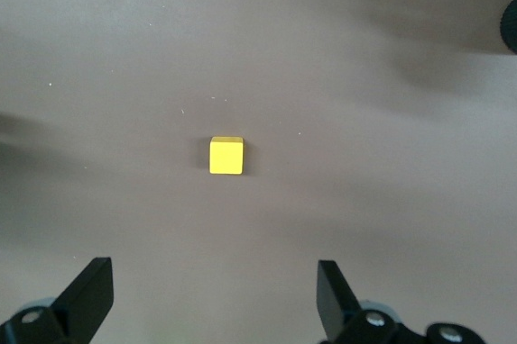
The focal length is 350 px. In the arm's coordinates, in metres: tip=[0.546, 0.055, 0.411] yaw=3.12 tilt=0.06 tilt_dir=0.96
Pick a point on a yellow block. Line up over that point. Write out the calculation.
Yellow block: pixel (227, 154)
Going straight down, the gripper lands at: (239, 141)
Offset right in the image ≈ -0.018 m
Offset up in the image ≈ -0.018 m
Image right, in the arm's axes = (cos(yaw), sin(yaw)) = (cos(3.12), sin(3.12)) = (-1.000, 0.022)
Image up, in the arm's axes = (-sin(yaw), cos(yaw)) = (-0.022, -1.000)
Move = offset right * image right + offset up * image up = -0.018 * (-1.000, 0.022) + (-0.018) * (-0.022, -1.000) = (0.018, 0.018) m
Target = tip + move = (0.546, 0.055) + (0.018, 0.018) = (0.564, 0.073) m
Distance to move = sqrt(0.018^2 + 0.018^2) = 0.025 m
Lined up before moving (within 0.02 m)? 0.025 >= 0.02, so no
